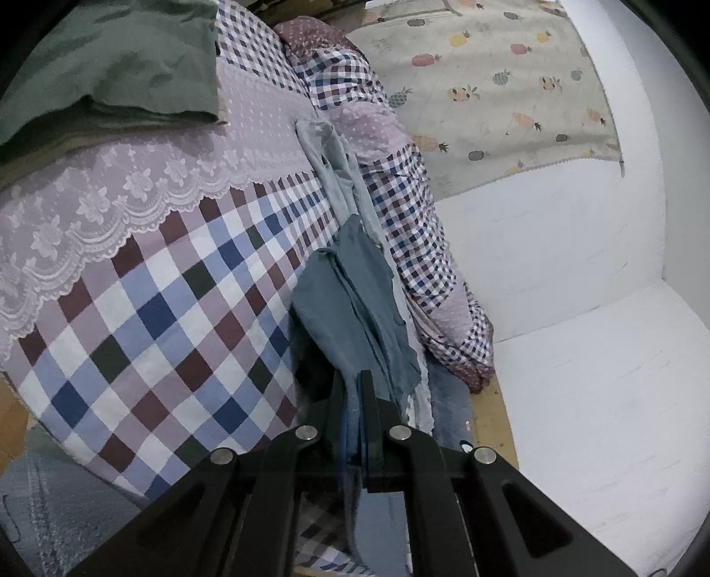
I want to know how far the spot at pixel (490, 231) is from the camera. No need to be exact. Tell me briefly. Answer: 1355 millimeters from the camera.
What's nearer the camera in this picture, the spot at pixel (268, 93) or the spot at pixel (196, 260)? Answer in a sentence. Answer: The spot at pixel (196, 260) is in front.
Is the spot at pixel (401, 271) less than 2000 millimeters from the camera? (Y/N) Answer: Y
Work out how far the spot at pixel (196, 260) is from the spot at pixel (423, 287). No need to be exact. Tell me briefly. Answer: Straight line: 966 millimeters.
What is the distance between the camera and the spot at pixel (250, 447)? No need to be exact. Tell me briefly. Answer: Maybe 205 millimeters.
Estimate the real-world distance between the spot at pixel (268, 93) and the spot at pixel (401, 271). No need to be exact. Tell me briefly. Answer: About 776 millimeters, straight-line.
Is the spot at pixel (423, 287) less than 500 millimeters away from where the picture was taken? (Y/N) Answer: N
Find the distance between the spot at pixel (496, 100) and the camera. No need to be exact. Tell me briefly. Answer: Approximately 948 millimeters.
